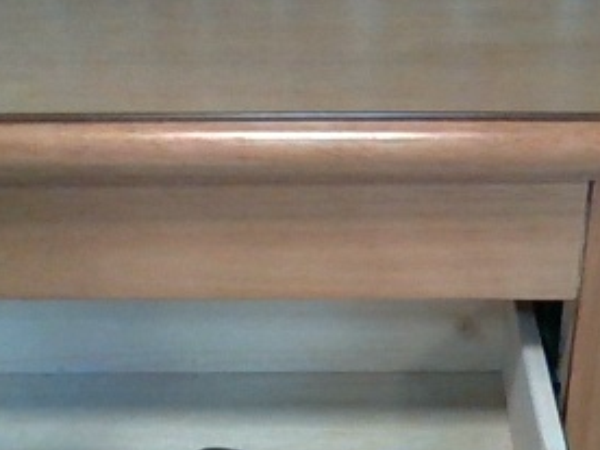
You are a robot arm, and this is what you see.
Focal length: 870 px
Prompt: Find the distance between the spot at pixel (344, 168) and the camera.
Response: 0.368 meters

Prompt: Is the spot at pixel (529, 127) nearer the camera than the spot at pixel (594, 407), or is it the reverse?
Response: The spot at pixel (529, 127)

Prompt: Less than 0.6 meters from the camera: is that where the spot at pixel (516, 251) is? (Y/N)
Response: Y

Prompt: For this image, determine the depth of the spot at pixel (418, 435).
Response: 0.487 meters

Prompt: Could you check which is nearer to the camera, the spot at pixel (177, 416) or the spot at pixel (383, 196)?
Response: The spot at pixel (383, 196)

Prompt: Can you estimate how far the spot at pixel (383, 196) is from the spot at pixel (418, 435)?
Response: 0.173 meters

Prompt: Distance from the spot at pixel (594, 407) to the spot at pixel (516, 251)?
Response: 0.105 meters

